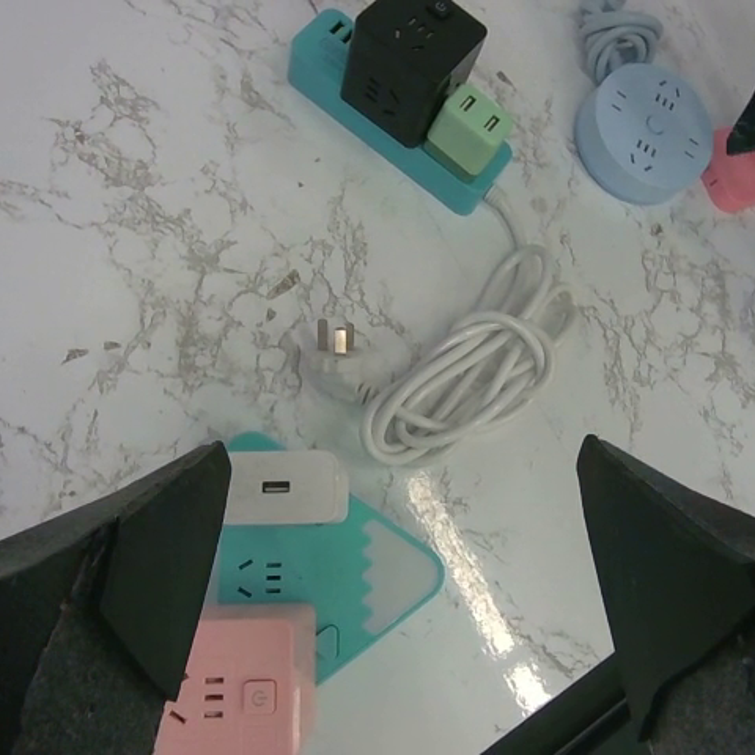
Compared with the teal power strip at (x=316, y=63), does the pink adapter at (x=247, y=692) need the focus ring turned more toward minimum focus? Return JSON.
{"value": "yes"}
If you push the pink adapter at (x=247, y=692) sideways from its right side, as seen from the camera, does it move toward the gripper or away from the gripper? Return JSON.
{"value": "away from the gripper"}
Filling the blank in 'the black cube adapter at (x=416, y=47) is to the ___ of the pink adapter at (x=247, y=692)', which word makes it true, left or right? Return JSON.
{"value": "right"}
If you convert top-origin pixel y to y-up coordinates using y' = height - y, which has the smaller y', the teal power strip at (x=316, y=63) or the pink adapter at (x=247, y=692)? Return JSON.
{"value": "the pink adapter"}
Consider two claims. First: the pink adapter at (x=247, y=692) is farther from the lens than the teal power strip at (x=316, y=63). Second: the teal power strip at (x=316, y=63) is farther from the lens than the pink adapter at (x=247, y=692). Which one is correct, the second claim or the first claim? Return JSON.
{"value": "the second claim"}
